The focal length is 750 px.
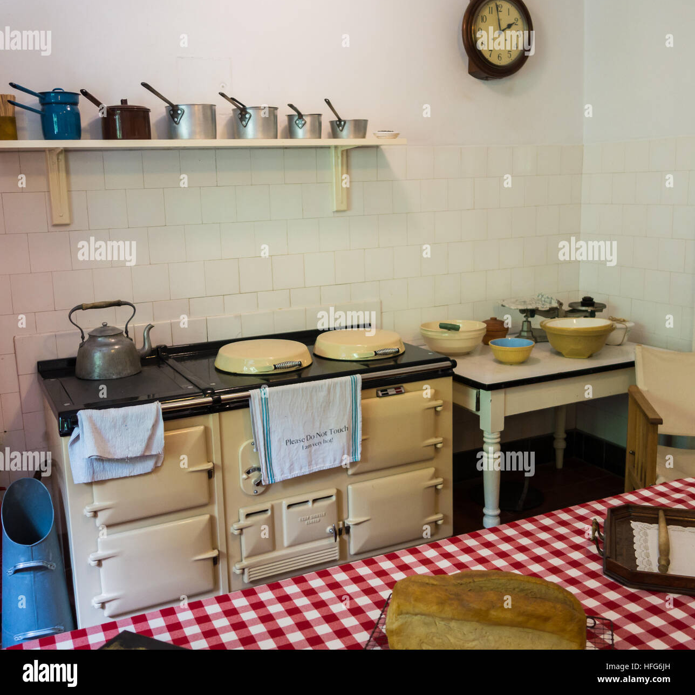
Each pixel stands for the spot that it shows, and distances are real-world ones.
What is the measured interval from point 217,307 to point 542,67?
208 centimetres

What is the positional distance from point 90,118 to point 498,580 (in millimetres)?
2407

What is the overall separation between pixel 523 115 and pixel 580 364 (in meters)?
1.35

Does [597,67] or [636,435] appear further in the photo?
[597,67]

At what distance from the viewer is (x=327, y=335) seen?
10.1ft

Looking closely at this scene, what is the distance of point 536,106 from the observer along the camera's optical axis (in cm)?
381

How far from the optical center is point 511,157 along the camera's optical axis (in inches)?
149

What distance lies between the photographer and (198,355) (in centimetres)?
311

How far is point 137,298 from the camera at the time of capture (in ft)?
9.95

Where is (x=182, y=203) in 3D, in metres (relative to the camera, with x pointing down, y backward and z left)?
(-0.59, -3.05, 0.67)

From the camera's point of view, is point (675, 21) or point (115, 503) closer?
point (115, 503)

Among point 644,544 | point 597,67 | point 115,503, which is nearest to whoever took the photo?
point 644,544

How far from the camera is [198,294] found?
314 centimetres

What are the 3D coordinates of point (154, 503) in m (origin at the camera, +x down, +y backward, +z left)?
(0.52, -2.46, 0.64)

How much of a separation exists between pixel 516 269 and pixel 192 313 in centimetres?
173

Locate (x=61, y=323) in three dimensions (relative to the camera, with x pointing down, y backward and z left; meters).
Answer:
(-0.09, -2.92, 1.12)

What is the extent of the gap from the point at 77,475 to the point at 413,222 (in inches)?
77.2

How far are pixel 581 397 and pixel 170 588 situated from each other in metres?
1.88

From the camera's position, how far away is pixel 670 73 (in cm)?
346

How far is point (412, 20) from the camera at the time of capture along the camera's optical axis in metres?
3.40

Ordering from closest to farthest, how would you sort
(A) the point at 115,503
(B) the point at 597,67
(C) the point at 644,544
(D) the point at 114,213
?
(C) the point at 644,544, (A) the point at 115,503, (D) the point at 114,213, (B) the point at 597,67

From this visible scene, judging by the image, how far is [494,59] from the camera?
3566mm
